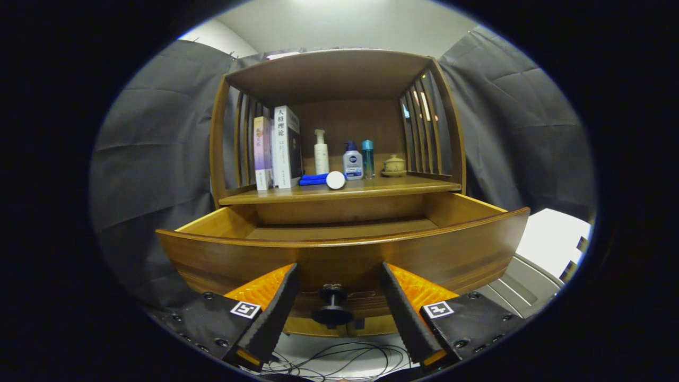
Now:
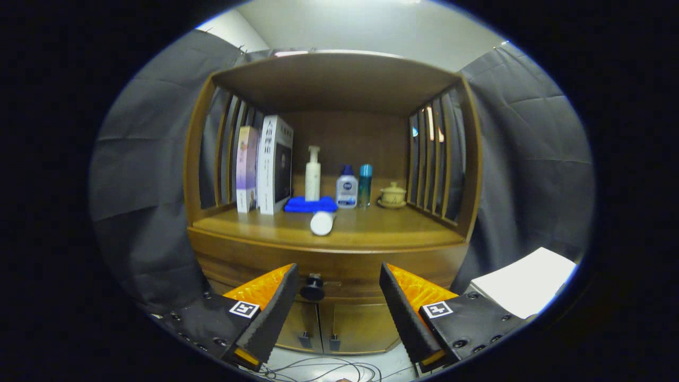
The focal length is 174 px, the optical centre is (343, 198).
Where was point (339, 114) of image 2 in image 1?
[337, 102]
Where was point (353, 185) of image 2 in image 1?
[357, 158]
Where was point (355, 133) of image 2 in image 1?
[353, 117]
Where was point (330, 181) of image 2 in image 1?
[337, 159]
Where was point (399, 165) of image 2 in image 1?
[396, 140]
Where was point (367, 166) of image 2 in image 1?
[368, 141]
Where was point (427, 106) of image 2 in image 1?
[412, 87]
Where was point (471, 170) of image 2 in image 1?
[452, 128]
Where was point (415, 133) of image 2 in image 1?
[406, 112]
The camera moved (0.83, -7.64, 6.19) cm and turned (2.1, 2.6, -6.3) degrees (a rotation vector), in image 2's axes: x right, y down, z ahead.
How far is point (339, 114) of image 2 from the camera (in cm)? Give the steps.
Same point in image 1: (337, 102)
Lens distortion: too large to triangulate
Estimated depth ~ 54.9 cm
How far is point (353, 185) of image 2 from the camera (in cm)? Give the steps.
Same point in image 1: (357, 158)
Lens distortion: too large to triangulate
Estimated depth ~ 48.0 cm
